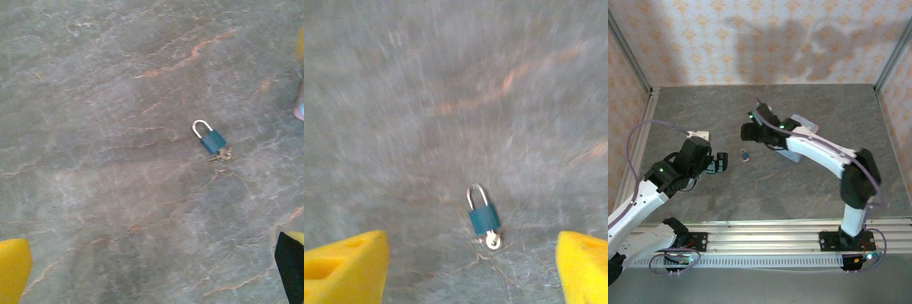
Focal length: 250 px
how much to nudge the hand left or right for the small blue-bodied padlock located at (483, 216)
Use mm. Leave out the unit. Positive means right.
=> +10
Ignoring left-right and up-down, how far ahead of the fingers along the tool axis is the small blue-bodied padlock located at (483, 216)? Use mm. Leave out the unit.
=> 118
